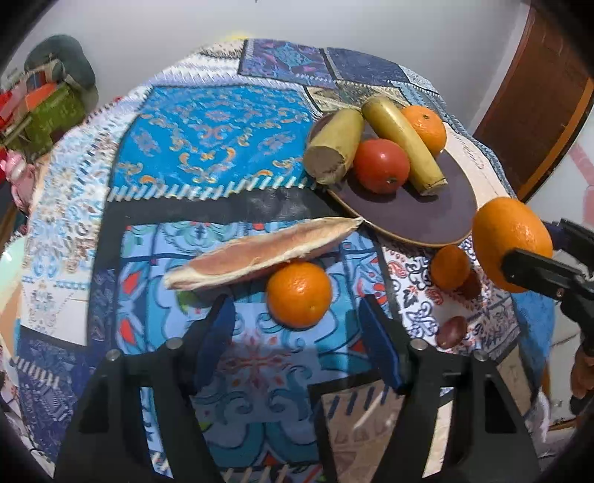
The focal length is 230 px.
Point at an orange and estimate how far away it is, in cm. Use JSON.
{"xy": [300, 291], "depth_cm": 11.3}
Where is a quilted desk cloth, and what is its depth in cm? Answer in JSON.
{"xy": [217, 126], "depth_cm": 21.2}
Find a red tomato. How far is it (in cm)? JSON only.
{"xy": [380, 165], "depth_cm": 16.4}
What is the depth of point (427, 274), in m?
0.16
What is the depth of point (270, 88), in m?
0.32
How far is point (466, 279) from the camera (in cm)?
13.9
